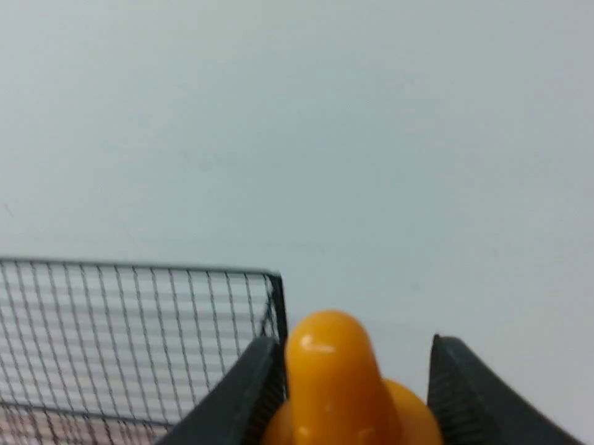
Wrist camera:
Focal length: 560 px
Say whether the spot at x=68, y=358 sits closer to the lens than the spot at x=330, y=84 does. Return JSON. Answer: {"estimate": false}
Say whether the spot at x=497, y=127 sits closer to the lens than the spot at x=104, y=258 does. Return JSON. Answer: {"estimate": true}
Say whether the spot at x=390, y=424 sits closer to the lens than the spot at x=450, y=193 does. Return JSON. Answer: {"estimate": true}
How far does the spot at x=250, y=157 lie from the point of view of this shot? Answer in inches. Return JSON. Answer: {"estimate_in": 18.2}
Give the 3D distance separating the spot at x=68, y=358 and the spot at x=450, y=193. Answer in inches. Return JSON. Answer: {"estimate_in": 16.2}
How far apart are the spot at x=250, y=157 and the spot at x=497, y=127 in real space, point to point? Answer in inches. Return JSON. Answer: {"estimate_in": 7.6}
